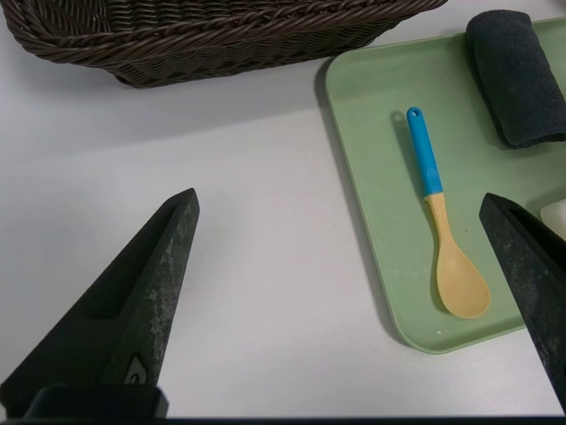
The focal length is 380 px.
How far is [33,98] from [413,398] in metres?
0.392

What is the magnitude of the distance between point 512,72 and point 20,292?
0.429 meters

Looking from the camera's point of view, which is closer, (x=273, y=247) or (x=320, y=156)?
(x=273, y=247)

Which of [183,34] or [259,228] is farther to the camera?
[259,228]

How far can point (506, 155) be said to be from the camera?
1.088 ft

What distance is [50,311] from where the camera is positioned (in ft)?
0.956

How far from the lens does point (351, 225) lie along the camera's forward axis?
1.029 feet

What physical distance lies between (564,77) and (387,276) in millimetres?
273

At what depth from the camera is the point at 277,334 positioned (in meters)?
0.291

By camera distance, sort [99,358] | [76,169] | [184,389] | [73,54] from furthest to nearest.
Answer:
[76,169]
[184,389]
[73,54]
[99,358]

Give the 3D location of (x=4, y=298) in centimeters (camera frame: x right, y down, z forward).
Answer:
(-20.5, 6.4, 29.3)

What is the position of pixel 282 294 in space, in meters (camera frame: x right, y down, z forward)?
(0.001, 0.064, 0.299)

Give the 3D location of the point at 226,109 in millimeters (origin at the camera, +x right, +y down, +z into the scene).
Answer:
(-48, -89, 335)

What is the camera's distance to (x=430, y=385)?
284mm

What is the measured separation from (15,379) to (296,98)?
309 millimetres

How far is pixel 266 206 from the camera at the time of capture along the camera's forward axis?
0.315 metres

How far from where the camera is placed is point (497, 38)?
316 millimetres

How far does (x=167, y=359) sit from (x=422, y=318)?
198 millimetres

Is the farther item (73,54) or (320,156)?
(320,156)

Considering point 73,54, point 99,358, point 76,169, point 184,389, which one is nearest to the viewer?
point 99,358

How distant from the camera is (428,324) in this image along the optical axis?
0.965 feet

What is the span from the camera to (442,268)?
301 mm

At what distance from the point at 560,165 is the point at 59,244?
0.434m
